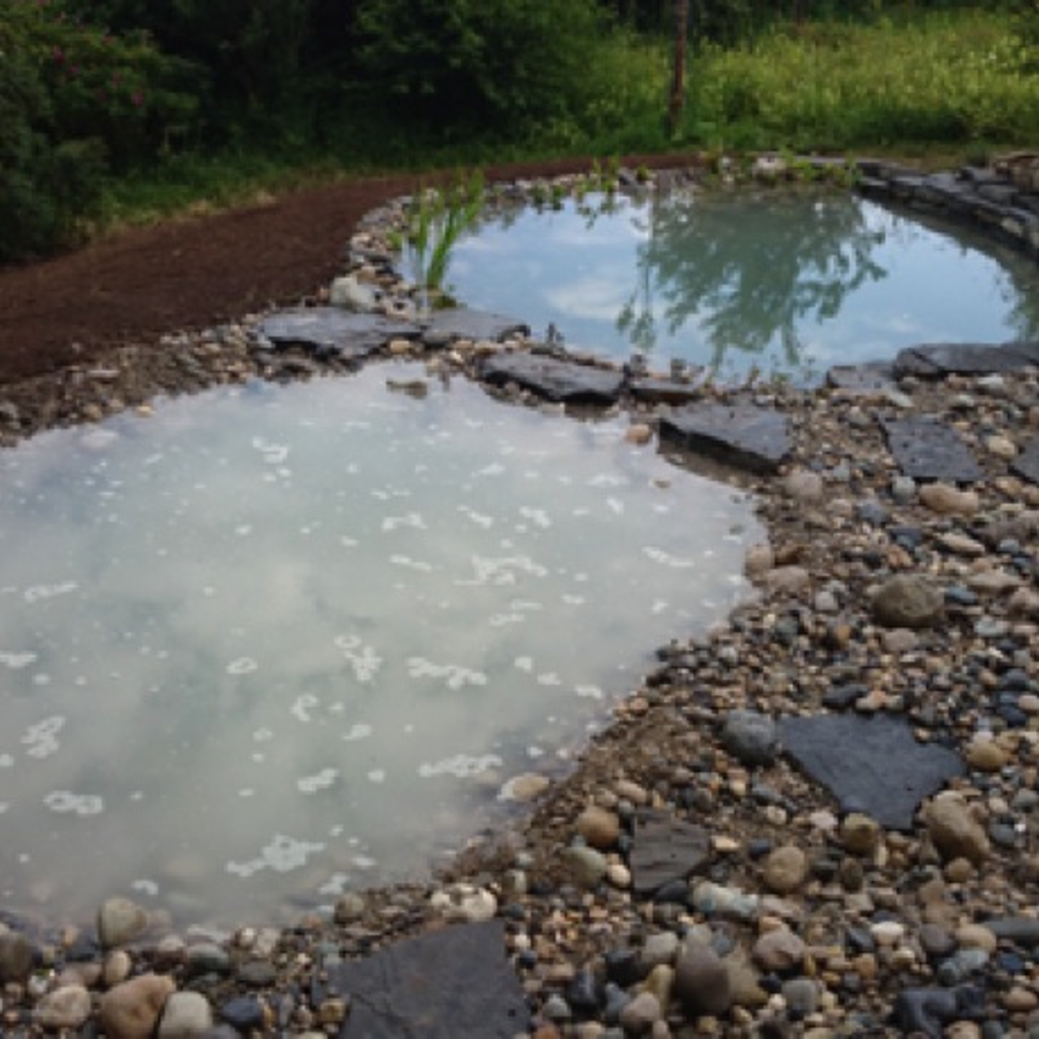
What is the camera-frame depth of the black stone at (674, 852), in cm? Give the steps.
Edges: (651, 810), (651, 894)
Actual size across the view: about 19.7 cm
Apparent size = 894 - 810 = 84 px
Focal length: about 1240 px
Depth = focal length * actual size / apparent size = 1240 * 19.7 / 84 = 290.8 cm
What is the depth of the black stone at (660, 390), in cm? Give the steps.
Edges: (628, 387), (700, 395)
Actual size across the view: about 32.5 cm
Apparent size = sqrt((700 - 628)^2 + (395 - 387)^2) = 72 px
Depth = focal length * actual size / apparent size = 1240 * 32.5 / 72 = 559.7 cm
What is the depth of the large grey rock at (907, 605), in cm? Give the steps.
Edges: (870, 601), (944, 601)
Actual size across the view: about 23.1 cm
Apparent size = 944 - 870 = 74 px
Depth = focal length * actual size / apparent size = 1240 * 23.1 / 74 = 387.1 cm
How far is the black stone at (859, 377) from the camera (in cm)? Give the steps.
Edges: (825, 379), (893, 379)
Actual size across the view: about 32.3 cm
Apparent size = 893 - 825 = 68 px
Depth = focal length * actual size / apparent size = 1240 * 32.3 / 68 = 589.0 cm
